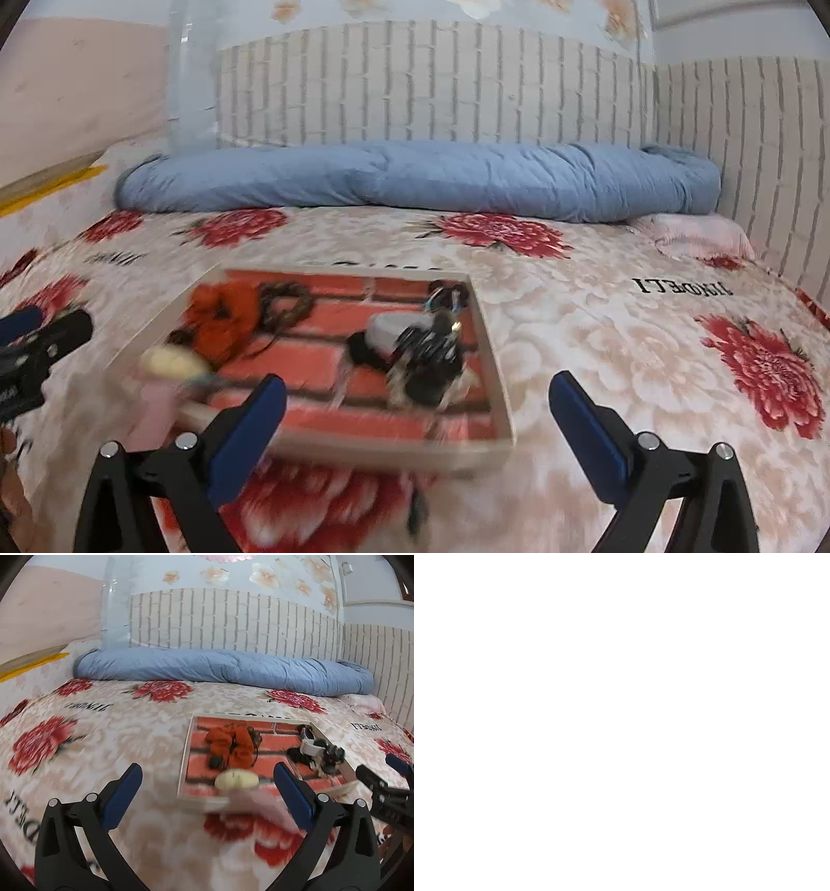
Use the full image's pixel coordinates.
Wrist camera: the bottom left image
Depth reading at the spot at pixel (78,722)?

Its depth is about 13.6 inches.

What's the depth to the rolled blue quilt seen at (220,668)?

Close to 28.6 inches.

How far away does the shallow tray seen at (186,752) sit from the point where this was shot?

That's 10.2 inches.

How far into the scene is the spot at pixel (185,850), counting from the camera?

Roughly 5.3 inches from the viewpoint.

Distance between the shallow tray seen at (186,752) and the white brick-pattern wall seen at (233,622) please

Somewhere around 41.9 inches.

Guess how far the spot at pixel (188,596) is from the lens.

About 35.4 inches.

